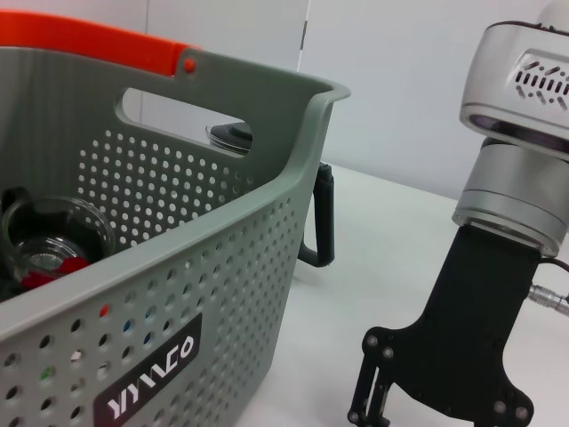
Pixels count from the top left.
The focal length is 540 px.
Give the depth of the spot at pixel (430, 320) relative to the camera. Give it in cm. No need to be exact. 27cm
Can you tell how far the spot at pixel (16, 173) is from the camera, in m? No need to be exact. 0.41m
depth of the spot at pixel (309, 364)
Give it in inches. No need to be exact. 15in
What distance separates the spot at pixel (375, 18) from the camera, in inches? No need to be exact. 32in
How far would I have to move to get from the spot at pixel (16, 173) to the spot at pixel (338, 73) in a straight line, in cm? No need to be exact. 56cm
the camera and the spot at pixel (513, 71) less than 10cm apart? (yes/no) no
